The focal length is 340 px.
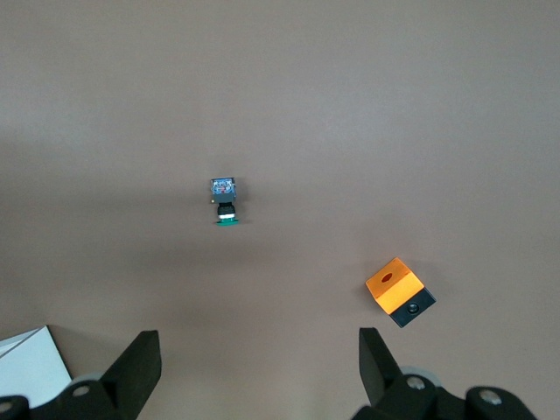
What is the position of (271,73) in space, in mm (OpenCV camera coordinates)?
(-17, -222, 542)

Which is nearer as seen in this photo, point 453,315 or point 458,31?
point 458,31

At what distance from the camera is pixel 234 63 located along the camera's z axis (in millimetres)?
541

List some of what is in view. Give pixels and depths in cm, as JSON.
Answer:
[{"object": "green-capped twin", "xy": [225, 201], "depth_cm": 55.8}]

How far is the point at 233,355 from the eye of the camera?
63.7cm

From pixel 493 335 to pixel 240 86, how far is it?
2.069ft

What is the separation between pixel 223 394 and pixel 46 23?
28.21 inches

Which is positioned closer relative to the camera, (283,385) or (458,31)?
(458,31)

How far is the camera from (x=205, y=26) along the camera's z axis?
1.745 ft

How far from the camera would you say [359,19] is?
1.718ft

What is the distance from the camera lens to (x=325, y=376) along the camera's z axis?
2.099ft

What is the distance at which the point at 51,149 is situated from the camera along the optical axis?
0.57m

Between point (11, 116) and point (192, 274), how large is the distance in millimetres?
405

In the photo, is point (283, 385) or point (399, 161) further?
point (283, 385)

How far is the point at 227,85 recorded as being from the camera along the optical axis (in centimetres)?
54.7

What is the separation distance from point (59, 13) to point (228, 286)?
1.724 ft

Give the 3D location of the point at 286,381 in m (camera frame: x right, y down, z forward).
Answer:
(0.009, 0.326, 0.644)

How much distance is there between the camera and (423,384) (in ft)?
0.34
